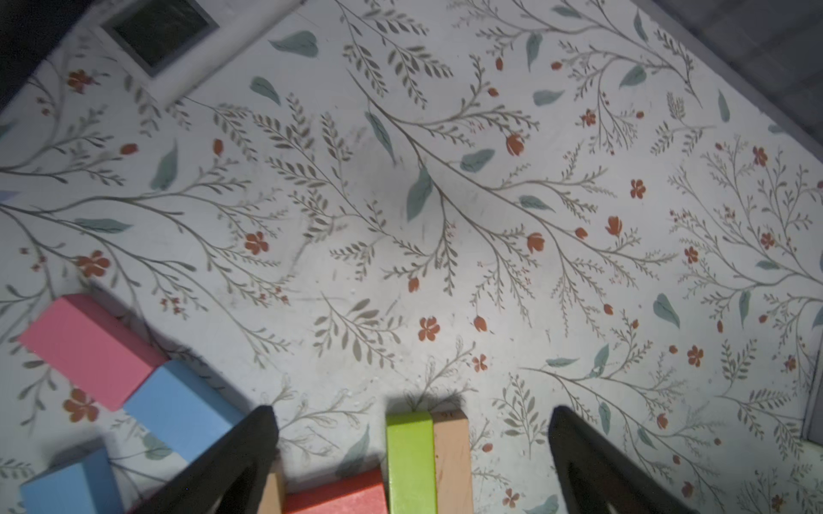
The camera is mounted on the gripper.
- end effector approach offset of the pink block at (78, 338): 5.7 centimetres.
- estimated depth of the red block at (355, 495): 17.4 centimetres.
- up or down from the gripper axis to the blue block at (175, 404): Down.
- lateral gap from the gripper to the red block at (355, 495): 3.4 centimetres to the left.
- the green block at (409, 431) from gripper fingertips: 10.4 centimetres.
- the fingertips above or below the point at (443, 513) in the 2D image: Above.
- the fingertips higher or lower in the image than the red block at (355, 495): Higher.
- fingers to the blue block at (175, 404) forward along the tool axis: 4.7 centimetres.
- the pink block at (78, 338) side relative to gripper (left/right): Left.
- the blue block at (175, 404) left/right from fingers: 13.2 centimetres to the left.
